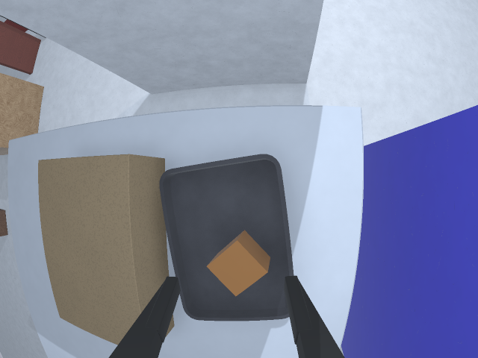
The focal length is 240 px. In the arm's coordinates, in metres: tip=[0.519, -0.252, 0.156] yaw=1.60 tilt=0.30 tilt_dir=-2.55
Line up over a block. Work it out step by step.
Block: pixel (240, 263)
Spot straight below the gripper: (258, 229)
Offset right in the picture ≈ -0.015 m
Offset up in the picture ≈ -0.027 m
Picture right, in the arm's axes = (cos(yaw), sin(yaw)) = (cos(1.60), sin(1.60)) = (-0.029, 1.000)
Picture up, in the arm's axes = (-sin(yaw), cos(yaw)) = (-1.000, -0.029)
Move = offset right * picture right + offset up * picture up = -0.015 * (-0.029, 1.000) + (-0.027) * (-1.000, -0.029) = (0.027, -0.014) m
Target = tip + move = (0.519, -0.252) + (0.027, -0.014) = (0.546, -0.266) m
Distance to move = sqrt(0.027^2 + (-0.014)^2) = 0.030 m
Already lined up (within 0.02 m)? 0.030 >= 0.02, so no
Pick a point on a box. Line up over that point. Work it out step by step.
Box: pixel (103, 239)
Spot straight below the gripper: (258, 229)
Offset right in the picture ≈ -0.166 m
Offset up in the picture ≈ -0.002 m
Picture right, in the arm's axes = (cos(yaw), sin(yaw)) = (cos(1.60), sin(1.60)) = (-0.029, 1.000)
Picture up, in the arm's axes = (-sin(yaw), cos(yaw)) = (-1.000, -0.029)
Move = offset right * picture right + offset up * picture up = -0.166 * (-0.029, 1.000) + (-0.002) * (-1.000, -0.029) = (0.007, -0.166) m
Target = tip + move = (0.519, -0.252) + (0.007, -0.166) = (0.526, -0.418) m
Distance to move = sqrt(0.007^2 + (-0.166)^2) = 0.166 m
Already lined up (within 0.02 m)? 0.166 >= 0.02, so no
